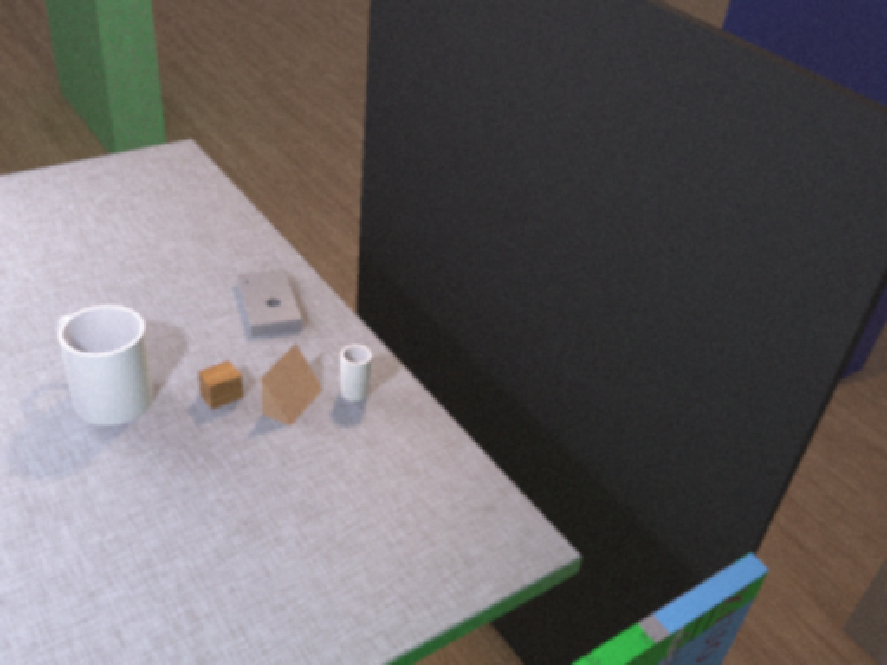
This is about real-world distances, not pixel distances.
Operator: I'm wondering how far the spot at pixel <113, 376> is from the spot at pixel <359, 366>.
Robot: 27 centimeters
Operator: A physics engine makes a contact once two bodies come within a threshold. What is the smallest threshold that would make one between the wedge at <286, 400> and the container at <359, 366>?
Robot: 2 centimeters
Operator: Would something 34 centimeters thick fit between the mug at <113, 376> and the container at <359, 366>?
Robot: no
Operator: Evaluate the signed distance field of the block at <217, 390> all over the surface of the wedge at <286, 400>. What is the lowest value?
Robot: 4 centimeters
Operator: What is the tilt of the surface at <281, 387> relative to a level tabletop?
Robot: 56°
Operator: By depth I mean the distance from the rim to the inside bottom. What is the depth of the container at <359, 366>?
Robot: 5 centimeters
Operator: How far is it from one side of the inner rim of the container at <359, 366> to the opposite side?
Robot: 3 centimeters
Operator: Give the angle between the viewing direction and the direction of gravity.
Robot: 52°
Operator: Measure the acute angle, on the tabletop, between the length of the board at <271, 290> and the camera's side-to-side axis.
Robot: 71°
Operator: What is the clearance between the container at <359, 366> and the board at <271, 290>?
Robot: 12 centimeters
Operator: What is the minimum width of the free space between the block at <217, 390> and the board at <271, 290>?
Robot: 9 centimeters
